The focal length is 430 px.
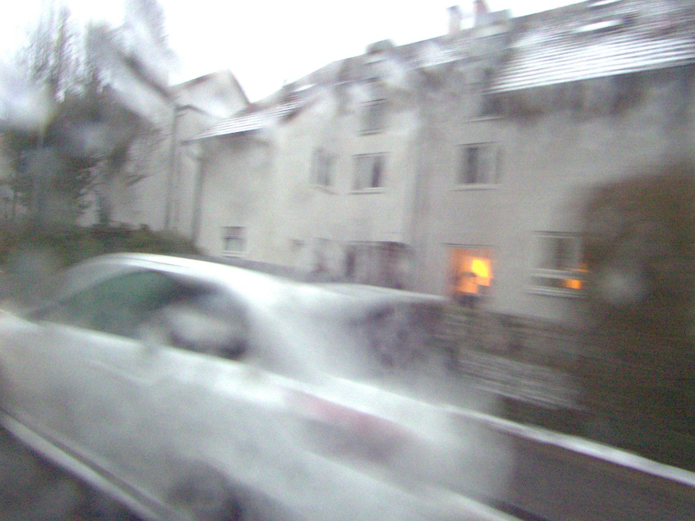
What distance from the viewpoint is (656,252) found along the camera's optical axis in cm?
423

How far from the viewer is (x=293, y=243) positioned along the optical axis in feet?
42.4

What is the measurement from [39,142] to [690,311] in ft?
55.9

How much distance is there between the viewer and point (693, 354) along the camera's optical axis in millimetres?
3813

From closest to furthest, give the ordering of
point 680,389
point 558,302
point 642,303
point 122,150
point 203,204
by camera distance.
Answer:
point 680,389, point 642,303, point 558,302, point 122,150, point 203,204

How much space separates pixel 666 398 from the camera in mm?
4018

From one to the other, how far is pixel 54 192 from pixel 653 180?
16414 millimetres

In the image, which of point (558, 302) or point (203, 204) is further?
point (203, 204)

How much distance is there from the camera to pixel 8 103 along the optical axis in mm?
14167

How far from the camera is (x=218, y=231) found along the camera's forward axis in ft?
43.1

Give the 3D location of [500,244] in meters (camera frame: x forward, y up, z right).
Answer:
(8.55, 0.30, 3.06)

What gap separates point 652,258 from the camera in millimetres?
4229

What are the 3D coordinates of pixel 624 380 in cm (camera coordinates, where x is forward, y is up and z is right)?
(395, -108, 259)

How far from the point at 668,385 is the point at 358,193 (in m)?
11.2

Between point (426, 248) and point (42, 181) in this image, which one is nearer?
point (426, 248)

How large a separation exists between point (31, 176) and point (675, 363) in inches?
673

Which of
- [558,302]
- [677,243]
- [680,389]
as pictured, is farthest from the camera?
[558,302]

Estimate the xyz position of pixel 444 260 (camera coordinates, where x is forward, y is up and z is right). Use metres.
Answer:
(12.43, -0.01, 2.82)

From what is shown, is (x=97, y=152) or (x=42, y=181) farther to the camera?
(x=42, y=181)

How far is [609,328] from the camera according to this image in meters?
4.68

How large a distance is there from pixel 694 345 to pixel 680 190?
140 centimetres

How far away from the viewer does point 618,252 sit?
4.66 m

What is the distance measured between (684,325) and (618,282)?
0.72 meters
